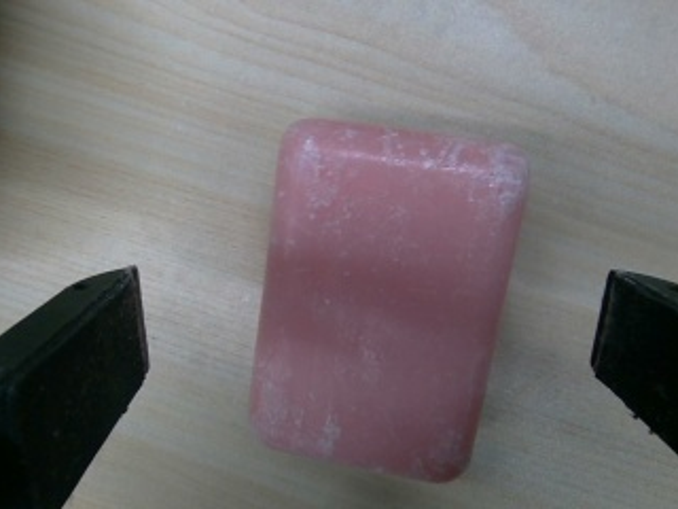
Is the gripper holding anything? No, it's open and empty.
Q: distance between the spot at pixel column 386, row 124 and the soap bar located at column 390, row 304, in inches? 2.0
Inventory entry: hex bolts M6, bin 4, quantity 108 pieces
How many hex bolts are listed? 108 pieces
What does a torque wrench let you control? How tightly a fastener is turned
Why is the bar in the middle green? The bar isn't green; it's pink with whitish marks.
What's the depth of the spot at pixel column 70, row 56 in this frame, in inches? 5.1
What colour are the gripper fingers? The gripper fingers are black.
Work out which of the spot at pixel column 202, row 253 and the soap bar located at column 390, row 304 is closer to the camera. soap bar located at column 390, row 304
